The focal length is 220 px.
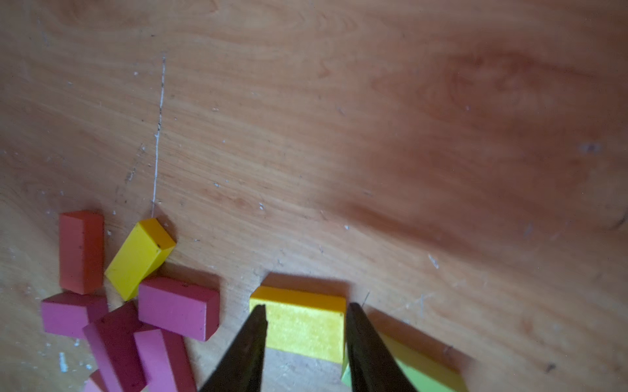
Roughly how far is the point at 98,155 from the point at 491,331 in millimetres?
309

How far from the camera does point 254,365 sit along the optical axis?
0.07 meters

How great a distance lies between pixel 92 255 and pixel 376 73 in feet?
0.86

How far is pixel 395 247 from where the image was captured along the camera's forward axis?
0.13m

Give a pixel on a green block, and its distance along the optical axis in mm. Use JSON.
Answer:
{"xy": [431, 376], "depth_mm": 117}

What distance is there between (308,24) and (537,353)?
0.21 metres

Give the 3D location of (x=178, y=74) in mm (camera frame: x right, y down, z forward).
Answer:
(-97, -82, 164)

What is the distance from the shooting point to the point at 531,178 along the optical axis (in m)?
0.11

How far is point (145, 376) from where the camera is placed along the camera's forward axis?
17.8cm

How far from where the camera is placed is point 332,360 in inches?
5.09

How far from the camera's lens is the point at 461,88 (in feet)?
0.38

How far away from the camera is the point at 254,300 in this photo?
0.14 metres

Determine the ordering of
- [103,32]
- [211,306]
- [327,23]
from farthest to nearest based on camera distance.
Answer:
[103,32] > [211,306] > [327,23]

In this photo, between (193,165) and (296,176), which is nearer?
(296,176)

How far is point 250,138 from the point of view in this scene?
5.95 inches

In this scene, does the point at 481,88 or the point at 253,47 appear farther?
the point at 253,47

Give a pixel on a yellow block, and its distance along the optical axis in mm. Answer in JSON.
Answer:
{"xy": [303, 330], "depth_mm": 133}

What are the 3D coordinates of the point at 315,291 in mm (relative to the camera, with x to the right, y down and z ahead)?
(5, 60, 144)

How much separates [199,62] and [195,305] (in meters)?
0.16
